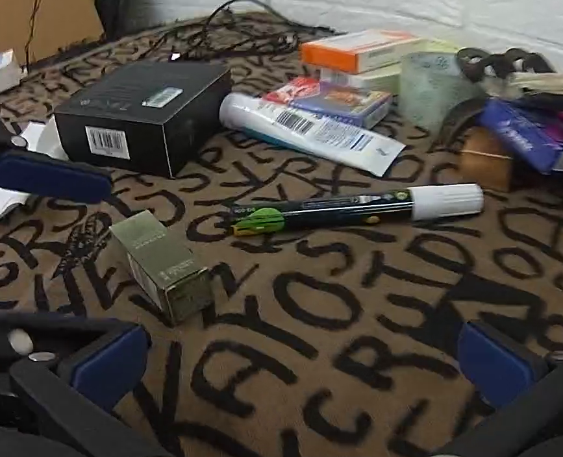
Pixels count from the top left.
Query: What is the depth value of the brown tablecloth at 363,330?
Result: 18.3 centimeters
Query: the camera and the white tube at 310,129 less than 10 centimeters apart? True or false?
Result: false
Query: How far away does pixel 325,147 sit from the point where this was shot?
Result: 30.2 centimeters
Query: Quick one: depth of the black box at 143,122?
Result: 27.9 centimeters
